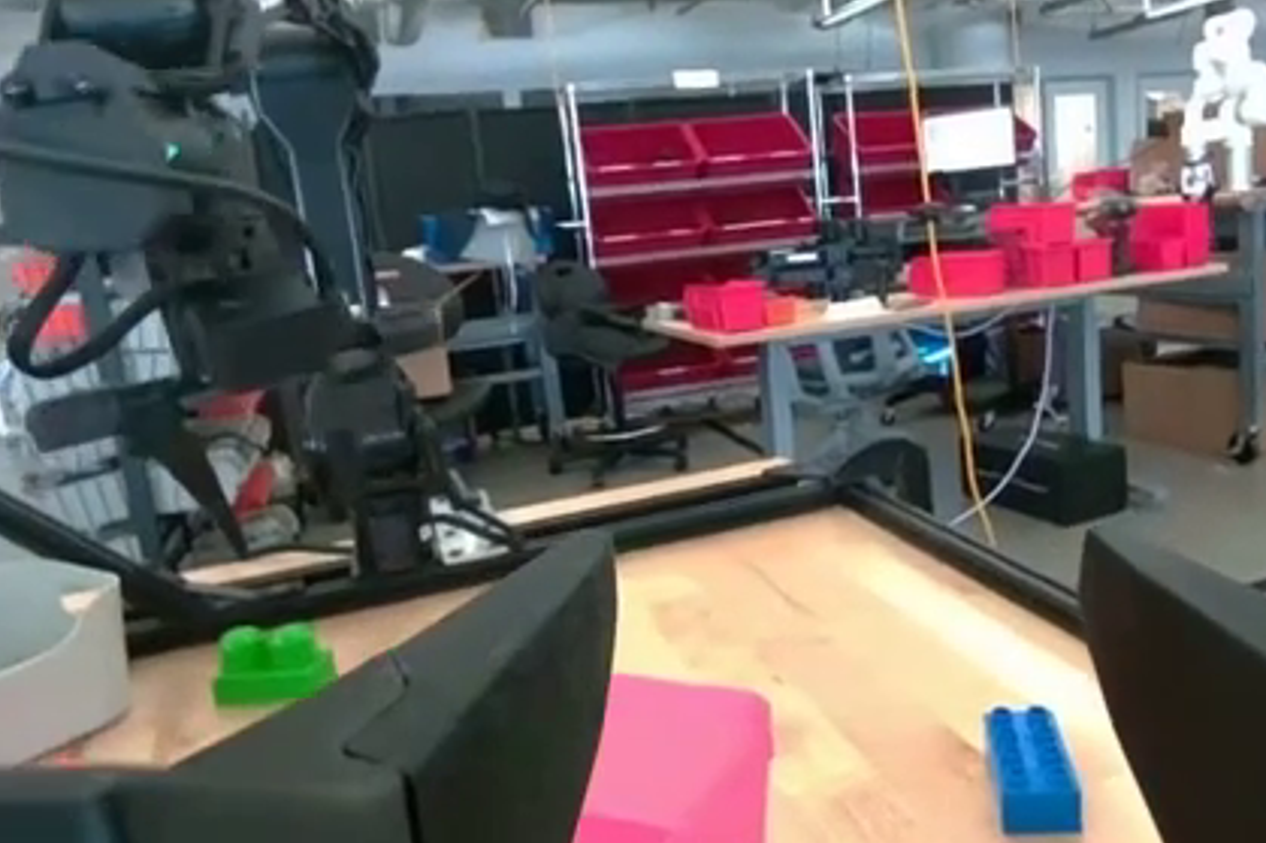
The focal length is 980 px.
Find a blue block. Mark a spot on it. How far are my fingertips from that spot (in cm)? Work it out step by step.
Where the fingertips would meet: at (849, 569), depth ≈ 10.9 cm
Blue block: at (1040, 802), depth ≈ 39.1 cm
Forward = object depth - fingertip depth = 39.1 - 10.9 = 28.2 cm
Right of the fingertips ≈ 10.5 cm
Down from the fingertips ≈ 14.2 cm
Straight-line distance = √(forward² + right² + down²) = √(28.2² + 10.5² + 14.2²) = 33.3 cm
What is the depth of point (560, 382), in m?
4.240
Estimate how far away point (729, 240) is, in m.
4.363
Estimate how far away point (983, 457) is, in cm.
350.2
